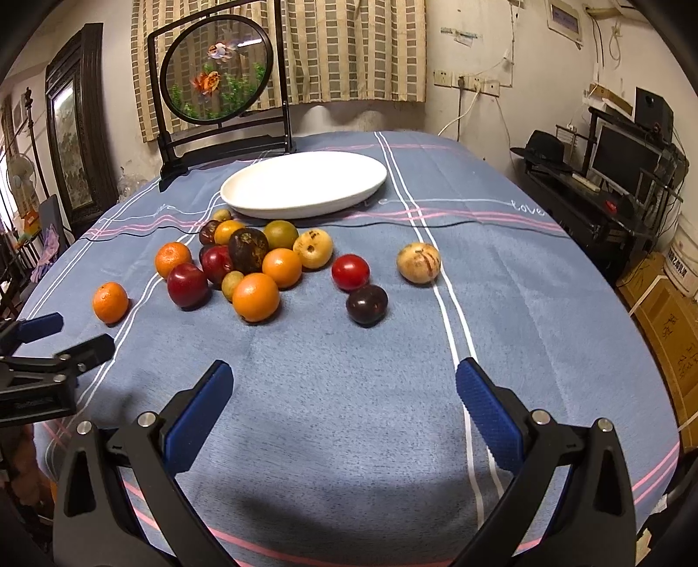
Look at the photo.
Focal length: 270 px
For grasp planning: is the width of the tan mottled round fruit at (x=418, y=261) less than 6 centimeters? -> Yep
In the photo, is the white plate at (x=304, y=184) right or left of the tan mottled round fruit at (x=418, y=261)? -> Left
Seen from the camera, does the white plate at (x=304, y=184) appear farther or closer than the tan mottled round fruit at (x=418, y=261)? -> Farther
